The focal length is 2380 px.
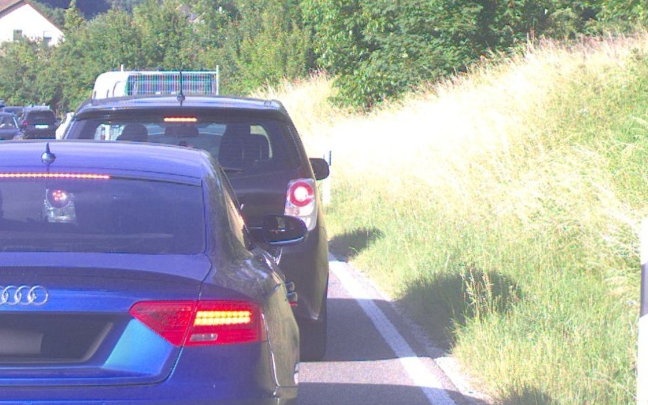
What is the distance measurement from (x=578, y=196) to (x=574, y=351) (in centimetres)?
1186

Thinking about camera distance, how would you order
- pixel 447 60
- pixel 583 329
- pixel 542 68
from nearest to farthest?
pixel 583 329, pixel 542 68, pixel 447 60

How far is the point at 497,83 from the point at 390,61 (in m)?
15.6

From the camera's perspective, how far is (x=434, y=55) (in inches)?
2351

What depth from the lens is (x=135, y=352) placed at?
24.8ft

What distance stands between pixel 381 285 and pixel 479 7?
37.8 metres

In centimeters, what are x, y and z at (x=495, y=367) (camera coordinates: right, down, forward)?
(98, 93, 1361)

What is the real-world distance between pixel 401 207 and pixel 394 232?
13.0 feet

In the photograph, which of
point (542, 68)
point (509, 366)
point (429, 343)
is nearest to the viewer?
point (509, 366)

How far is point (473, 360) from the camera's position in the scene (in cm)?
1469

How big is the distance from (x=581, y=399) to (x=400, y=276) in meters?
9.91

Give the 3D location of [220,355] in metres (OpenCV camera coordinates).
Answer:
(-0.33, 0.49, 7.63)

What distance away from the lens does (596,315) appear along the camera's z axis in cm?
1527

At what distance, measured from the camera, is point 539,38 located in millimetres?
58510

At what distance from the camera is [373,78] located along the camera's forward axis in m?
65.9

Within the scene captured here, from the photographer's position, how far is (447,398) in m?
12.8

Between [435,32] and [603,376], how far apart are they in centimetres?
4677

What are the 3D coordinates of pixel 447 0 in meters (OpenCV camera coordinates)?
(3.02, -4.89, 57.90)

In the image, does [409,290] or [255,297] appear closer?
[255,297]

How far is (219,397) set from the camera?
24.7 feet

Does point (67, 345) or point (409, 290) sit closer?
point (67, 345)

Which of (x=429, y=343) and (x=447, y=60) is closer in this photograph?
(x=429, y=343)

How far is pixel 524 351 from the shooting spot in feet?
44.1
